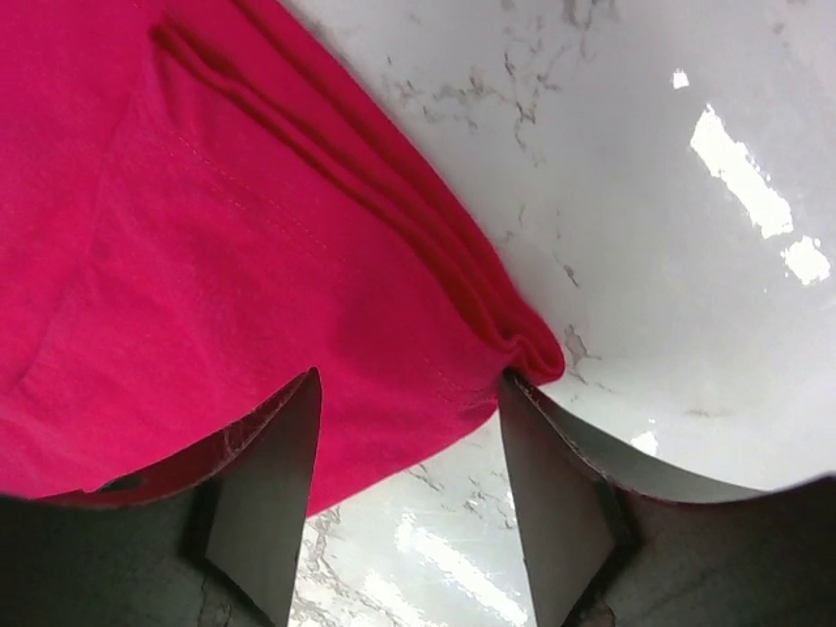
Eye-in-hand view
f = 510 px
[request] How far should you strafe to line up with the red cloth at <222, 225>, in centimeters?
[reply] left 5.3 cm
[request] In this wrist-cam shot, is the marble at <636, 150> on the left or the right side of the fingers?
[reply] right
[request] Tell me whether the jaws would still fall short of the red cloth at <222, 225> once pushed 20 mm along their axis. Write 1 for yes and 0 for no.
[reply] 1
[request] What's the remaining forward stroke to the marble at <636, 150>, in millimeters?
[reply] 18 mm
